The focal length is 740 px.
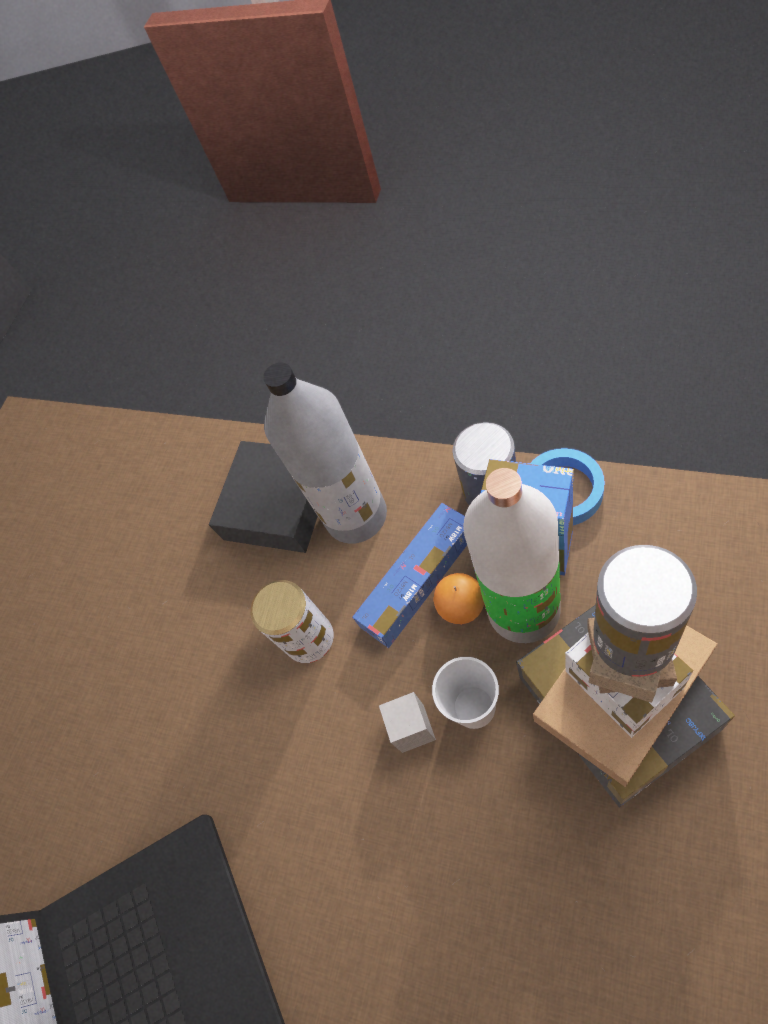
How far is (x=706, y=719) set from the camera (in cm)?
72.7

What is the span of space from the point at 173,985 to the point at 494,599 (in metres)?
0.530

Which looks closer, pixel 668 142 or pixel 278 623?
pixel 278 623

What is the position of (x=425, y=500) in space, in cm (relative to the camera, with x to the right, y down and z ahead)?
(5.6, -1.6, 99.3)

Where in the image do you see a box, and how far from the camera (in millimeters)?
(413,576), 900 millimeters

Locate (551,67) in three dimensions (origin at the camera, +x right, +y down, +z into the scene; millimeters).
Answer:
(625, -1660, 2746)

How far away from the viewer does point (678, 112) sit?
2.490m

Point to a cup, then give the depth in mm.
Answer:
(466, 692), 859 mm

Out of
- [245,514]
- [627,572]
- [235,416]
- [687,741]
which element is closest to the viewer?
[627,572]

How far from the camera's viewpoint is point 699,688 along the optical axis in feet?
2.433

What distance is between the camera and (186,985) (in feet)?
2.542

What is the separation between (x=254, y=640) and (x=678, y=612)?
1.946 feet

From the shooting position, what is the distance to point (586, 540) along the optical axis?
916mm

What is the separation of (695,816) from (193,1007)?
1.823ft

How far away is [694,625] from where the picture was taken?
33.10 inches

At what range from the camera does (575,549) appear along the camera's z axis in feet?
2.999

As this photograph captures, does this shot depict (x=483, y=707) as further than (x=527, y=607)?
Yes

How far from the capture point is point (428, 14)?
308.1cm

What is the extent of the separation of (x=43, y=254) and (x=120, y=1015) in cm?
284.4
